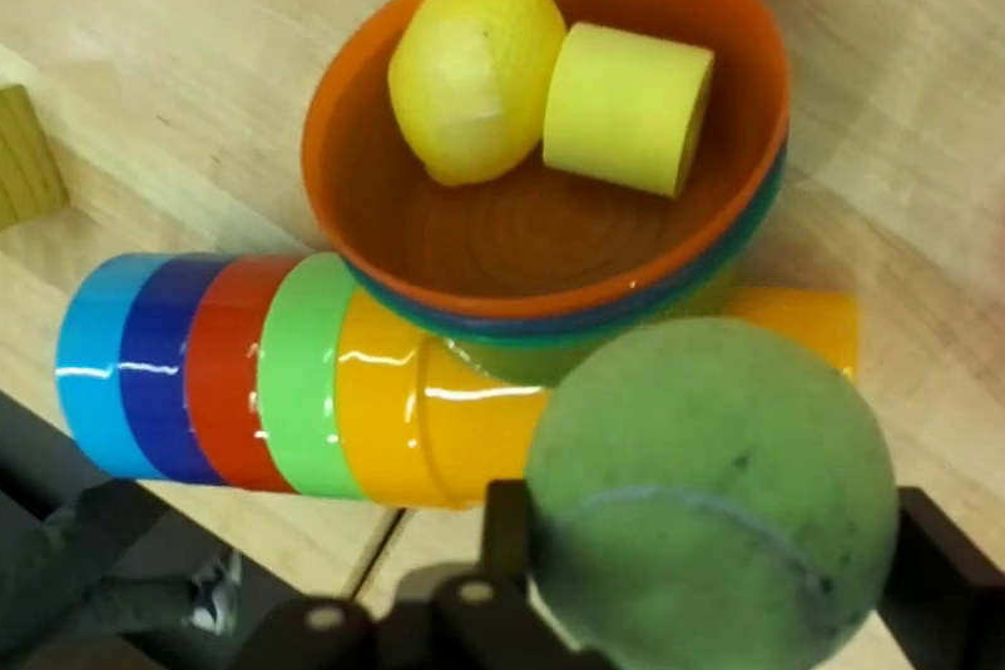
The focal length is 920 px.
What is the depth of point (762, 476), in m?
0.127
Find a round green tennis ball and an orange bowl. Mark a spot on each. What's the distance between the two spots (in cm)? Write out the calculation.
Round green tennis ball: pixel (707, 465), depth ≈ 12.8 cm
Orange bowl: pixel (545, 242), depth ≈ 23.4 cm
Gap across the image ≈ 5.8 cm
Depth gap = 23.4 − 12.8 = 10.6 cm
Total distance = √(gap across the image² + depth gap²) = √(5.8² + 10.6²) = 12.1 cm
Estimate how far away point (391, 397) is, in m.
0.283
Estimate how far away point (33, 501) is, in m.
2.346
